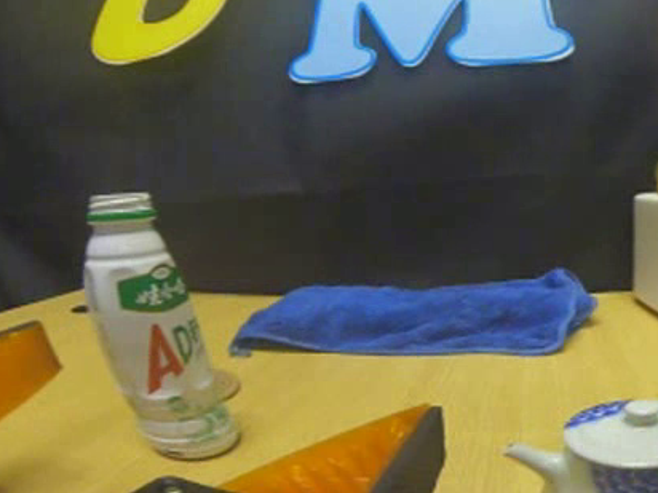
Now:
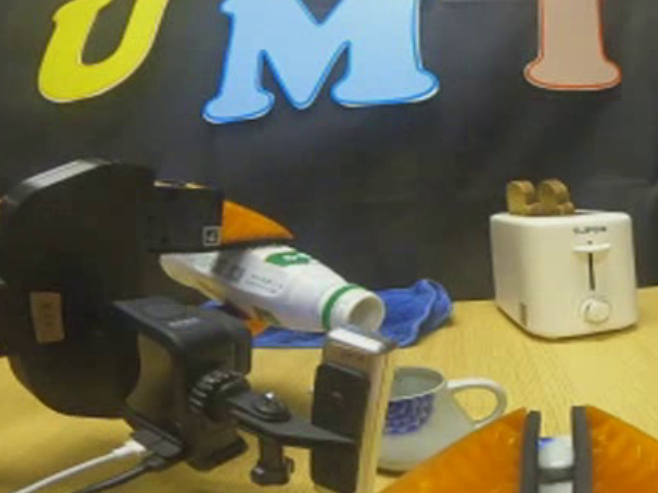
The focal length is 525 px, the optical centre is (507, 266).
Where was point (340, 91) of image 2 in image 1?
[457, 48]
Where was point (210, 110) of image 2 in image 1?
[297, 69]
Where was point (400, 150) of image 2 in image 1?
[528, 118]
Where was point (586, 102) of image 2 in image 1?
out of view
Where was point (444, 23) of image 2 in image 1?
out of view
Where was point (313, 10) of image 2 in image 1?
out of view
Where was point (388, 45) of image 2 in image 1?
out of view
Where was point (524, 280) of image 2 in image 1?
out of view
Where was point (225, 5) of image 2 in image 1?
out of view
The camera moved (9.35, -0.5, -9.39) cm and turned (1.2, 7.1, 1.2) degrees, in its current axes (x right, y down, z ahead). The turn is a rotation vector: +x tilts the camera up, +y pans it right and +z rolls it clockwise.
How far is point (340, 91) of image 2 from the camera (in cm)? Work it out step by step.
Same point in image 1: (457, 48)
Lens distortion: too large to triangulate
Estimated depth ~ 67.5 cm
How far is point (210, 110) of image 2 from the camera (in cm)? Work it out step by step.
Same point in image 1: (297, 69)
Lens distortion: too large to triangulate
Estimated depth ~ 65.5 cm
